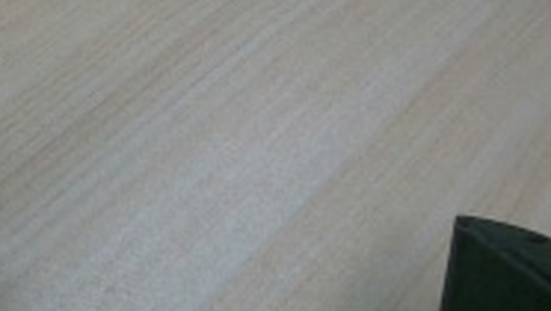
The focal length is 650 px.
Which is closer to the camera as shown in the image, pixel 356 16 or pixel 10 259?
pixel 10 259

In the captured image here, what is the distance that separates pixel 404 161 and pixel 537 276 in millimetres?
51

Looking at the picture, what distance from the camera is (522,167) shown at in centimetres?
13.4

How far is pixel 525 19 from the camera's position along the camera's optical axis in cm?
15.7

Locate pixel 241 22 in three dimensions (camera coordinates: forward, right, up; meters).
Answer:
(0.142, -0.008, 0.029)

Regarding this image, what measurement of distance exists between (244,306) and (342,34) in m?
0.066

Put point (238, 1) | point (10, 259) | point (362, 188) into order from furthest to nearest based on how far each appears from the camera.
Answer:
point (238, 1) → point (362, 188) → point (10, 259)

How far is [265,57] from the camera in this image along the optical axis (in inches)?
5.42

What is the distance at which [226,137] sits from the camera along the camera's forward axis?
125 mm

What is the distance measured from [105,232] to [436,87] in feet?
0.243

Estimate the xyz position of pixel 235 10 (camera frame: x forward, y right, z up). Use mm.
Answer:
(144, -9, 31)

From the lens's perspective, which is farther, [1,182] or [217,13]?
[217,13]

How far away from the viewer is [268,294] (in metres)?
0.109

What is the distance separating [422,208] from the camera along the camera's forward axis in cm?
12.4

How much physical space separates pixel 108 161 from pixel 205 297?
3.2cm

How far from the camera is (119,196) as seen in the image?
0.372ft

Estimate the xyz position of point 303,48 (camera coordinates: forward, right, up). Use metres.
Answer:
(0.141, 0.005, 0.022)

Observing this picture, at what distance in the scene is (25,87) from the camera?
0.403 feet

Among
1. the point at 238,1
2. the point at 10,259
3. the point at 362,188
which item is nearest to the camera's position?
the point at 10,259

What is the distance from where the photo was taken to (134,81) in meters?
0.129

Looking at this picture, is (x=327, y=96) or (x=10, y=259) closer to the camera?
(x=10, y=259)

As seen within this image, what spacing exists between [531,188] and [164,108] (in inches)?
2.76

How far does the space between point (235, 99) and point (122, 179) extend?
2.9 centimetres
